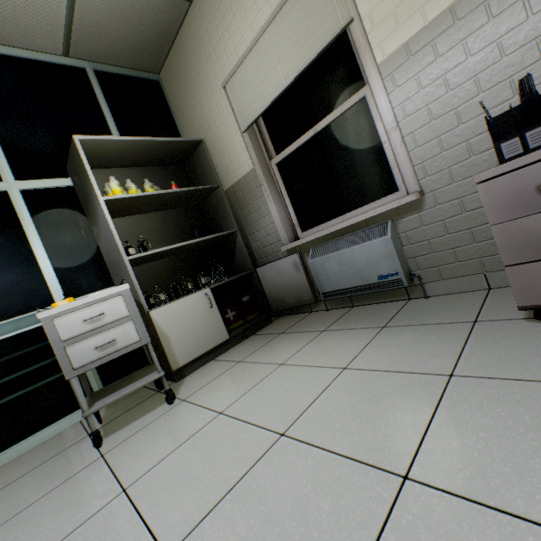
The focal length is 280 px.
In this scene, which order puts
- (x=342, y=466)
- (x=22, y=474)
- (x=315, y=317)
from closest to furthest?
1. (x=342, y=466)
2. (x=22, y=474)
3. (x=315, y=317)

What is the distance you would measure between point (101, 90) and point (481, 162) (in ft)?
11.7

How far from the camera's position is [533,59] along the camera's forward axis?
134 centimetres

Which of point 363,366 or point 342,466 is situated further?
point 363,366

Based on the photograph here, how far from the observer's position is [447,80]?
158 cm

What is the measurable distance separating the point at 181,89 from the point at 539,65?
10.6 ft

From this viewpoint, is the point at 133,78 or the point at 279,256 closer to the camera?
the point at 279,256

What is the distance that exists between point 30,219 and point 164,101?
7.01 ft

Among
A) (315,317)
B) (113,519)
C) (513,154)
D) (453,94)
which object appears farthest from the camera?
(315,317)

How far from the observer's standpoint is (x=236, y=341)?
2721 mm

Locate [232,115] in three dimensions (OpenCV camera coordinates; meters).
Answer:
(-0.39, -1.58, 2.82)

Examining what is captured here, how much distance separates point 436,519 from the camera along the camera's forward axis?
24.5 inches

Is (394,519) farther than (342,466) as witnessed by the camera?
No

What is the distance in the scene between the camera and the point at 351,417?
1.06m

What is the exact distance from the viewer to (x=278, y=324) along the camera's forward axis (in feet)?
9.46

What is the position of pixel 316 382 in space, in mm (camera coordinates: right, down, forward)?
(238, 578, 1416)

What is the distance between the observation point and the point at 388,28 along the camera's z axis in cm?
170

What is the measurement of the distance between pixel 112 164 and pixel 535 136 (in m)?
3.16

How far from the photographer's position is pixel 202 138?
326cm

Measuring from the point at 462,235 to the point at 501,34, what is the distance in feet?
3.42

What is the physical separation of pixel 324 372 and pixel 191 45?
3445 mm

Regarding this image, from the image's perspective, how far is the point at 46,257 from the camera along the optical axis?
7.74ft

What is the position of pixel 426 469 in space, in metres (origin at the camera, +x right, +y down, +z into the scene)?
(0.42, 0.54, 0.75)
